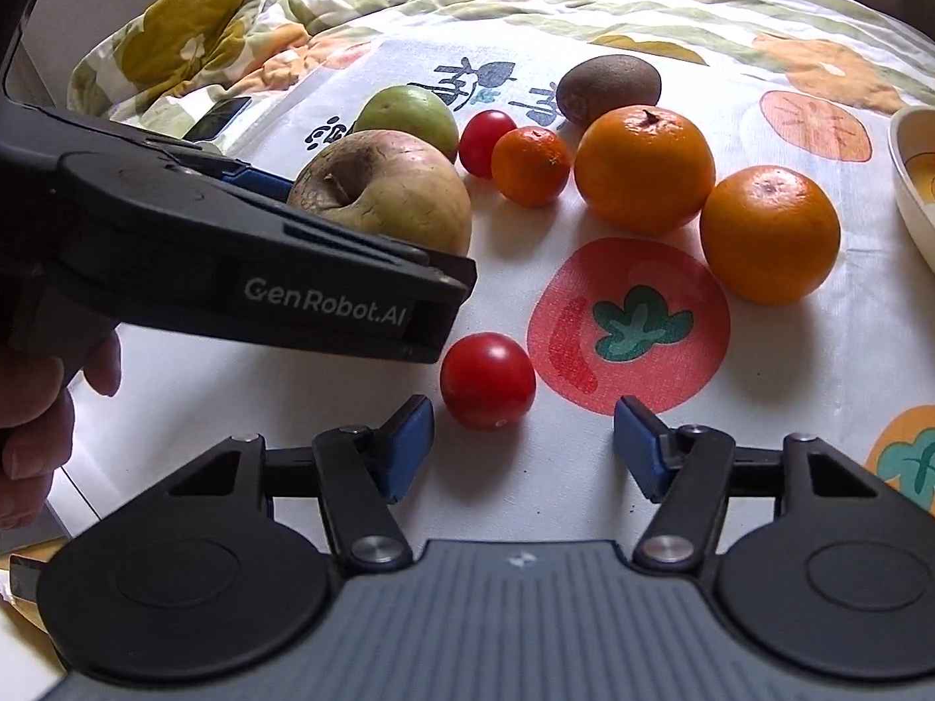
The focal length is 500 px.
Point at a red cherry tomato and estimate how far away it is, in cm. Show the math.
Location: (485, 373)
Opposite edges: (472, 334), (502, 426)
Apparent span = sqrt((502 - 472)^2 + (426 - 334)^2) = 97 px
True span: about 3.0 cm
Distance from the camera = focal length * true span / apparent span = 500 * 3.0 / 97 = 15.5 cm
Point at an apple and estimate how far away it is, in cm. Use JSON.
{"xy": [374, 181], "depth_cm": 15.6}
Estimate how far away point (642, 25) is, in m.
0.745
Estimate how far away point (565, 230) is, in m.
0.218
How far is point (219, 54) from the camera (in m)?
0.734
